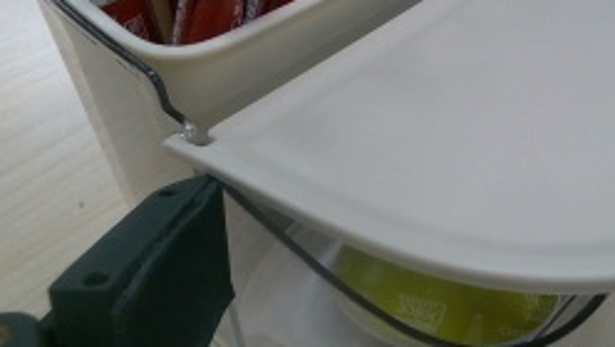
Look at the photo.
The segment joining the two-part container @ column 261, row 45 and point column 53, row 137 has a length of 7.7 in.
The actual distance between point column 21, row 164 and point column 150, row 110 is close to 7.2 in.
From point column 336, row 21 to point column 45, row 256 it is 6.7 in.
From where the picture was taken, the two-part container @ column 261, row 45 is about 4.3 in away.
